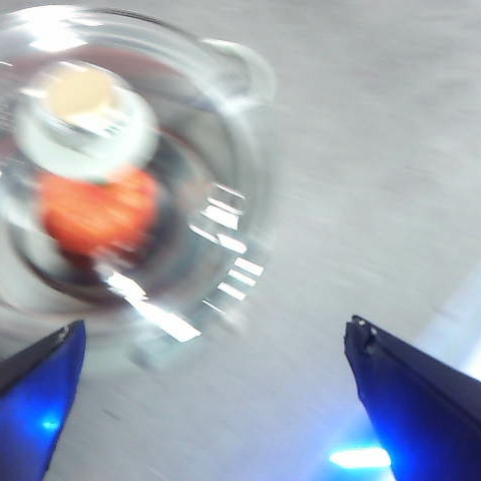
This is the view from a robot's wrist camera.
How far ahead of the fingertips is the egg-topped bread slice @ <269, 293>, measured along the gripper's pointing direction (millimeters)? no egg-topped bread slice visible
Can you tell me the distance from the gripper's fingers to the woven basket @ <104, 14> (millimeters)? can't see any woven basket
